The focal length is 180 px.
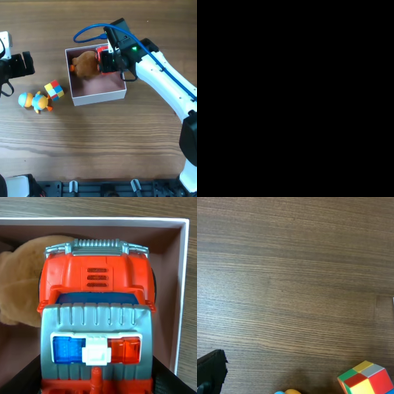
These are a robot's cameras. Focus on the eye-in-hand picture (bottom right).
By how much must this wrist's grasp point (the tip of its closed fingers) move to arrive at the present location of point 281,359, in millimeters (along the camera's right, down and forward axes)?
(-26, 53, 148)

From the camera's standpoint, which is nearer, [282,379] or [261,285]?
[282,379]

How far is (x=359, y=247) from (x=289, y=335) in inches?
6.94

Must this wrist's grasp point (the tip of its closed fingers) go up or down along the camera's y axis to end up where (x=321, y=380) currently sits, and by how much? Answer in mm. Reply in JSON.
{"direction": "down", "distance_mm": 83}

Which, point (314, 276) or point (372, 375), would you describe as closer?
point (372, 375)

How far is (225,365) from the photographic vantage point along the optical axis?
10.0 centimetres

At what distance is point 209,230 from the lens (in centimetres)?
27.4

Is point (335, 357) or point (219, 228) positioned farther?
point (219, 228)

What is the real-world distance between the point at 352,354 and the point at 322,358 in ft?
0.145

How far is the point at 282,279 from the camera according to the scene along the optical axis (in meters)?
0.264

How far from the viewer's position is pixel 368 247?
0.923 ft

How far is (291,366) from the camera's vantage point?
0.795 feet

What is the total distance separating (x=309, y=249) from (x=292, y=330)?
4.98 inches

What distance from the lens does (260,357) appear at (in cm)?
24.3

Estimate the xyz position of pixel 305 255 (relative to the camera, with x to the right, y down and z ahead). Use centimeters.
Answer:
(1.5, -6.1, 27.3)

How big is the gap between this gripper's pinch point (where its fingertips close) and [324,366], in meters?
0.166

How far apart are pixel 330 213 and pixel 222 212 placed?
16.9 cm

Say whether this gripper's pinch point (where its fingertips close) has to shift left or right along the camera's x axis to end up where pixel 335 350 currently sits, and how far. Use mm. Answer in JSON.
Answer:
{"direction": "right", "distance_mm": 49}

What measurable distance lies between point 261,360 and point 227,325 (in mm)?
65

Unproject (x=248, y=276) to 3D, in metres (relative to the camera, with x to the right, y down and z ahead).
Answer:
(-0.067, -0.027, 0.263)

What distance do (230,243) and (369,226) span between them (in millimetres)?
224

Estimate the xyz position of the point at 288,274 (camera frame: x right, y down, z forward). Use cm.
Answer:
(-1.0, -3.1, 26.6)

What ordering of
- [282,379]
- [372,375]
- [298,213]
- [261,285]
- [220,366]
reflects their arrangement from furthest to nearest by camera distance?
[298,213]
[261,285]
[282,379]
[372,375]
[220,366]

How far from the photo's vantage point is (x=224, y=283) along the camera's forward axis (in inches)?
10.23

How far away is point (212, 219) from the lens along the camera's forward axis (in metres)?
0.277

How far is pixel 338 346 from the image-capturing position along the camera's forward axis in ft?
0.820

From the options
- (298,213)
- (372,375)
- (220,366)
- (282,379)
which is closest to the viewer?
(220,366)
